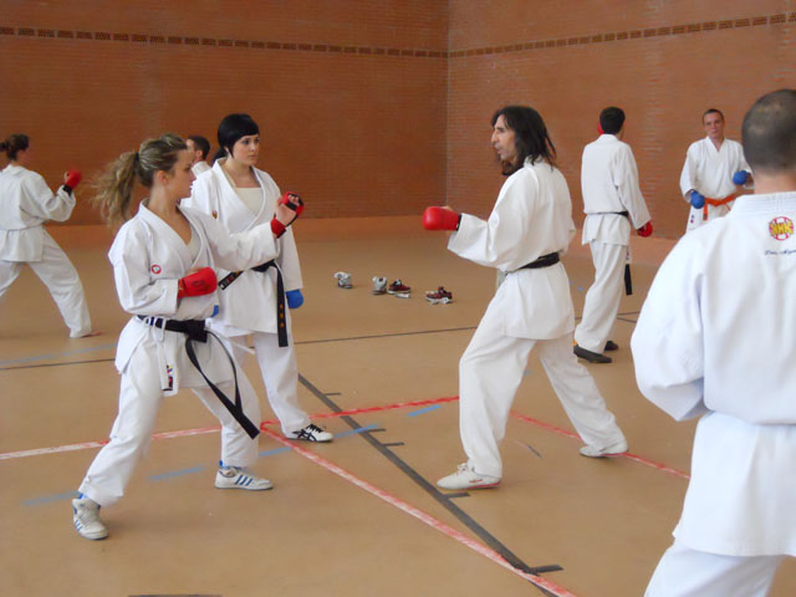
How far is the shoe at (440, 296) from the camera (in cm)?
1056.7
